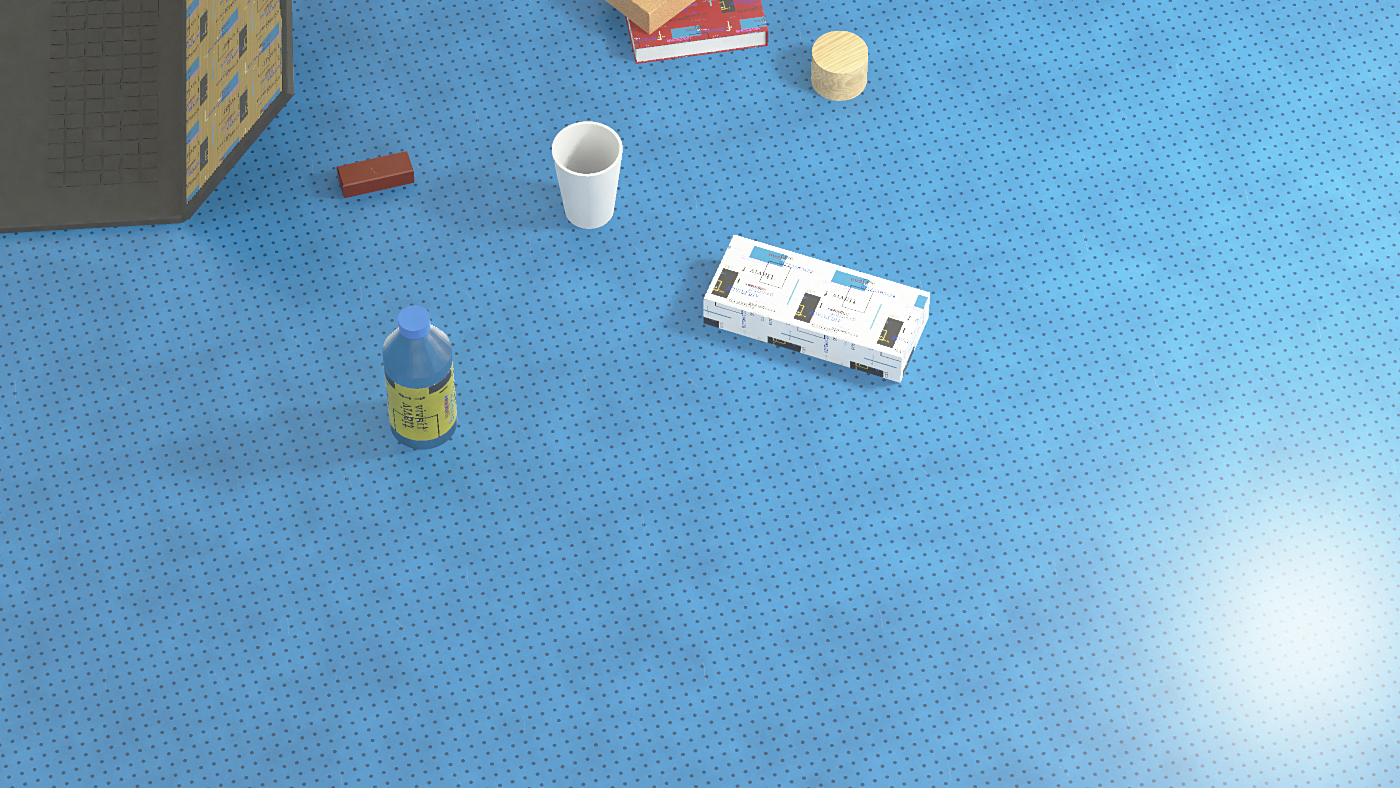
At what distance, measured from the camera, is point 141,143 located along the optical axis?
420.9cm

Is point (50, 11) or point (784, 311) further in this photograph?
point (50, 11)

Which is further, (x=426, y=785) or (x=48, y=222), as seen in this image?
(x=48, y=222)

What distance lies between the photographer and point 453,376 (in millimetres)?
3956

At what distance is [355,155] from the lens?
4216 mm

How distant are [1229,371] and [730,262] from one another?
50.1cm

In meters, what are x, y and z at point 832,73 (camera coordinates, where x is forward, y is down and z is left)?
(4.225, -0.327, -0.135)

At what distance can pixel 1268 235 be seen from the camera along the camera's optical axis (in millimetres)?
4155

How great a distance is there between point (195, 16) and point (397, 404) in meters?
0.564

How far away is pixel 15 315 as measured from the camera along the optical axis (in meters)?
4.096

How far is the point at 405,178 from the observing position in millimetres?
4184

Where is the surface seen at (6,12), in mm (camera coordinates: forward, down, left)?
(4313, -397, 722)

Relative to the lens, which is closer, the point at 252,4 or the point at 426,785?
the point at 426,785

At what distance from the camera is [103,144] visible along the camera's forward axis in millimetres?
4209

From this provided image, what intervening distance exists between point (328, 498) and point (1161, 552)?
2.611ft

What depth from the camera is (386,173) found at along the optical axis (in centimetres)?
417.5

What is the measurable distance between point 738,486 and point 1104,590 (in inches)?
14.34
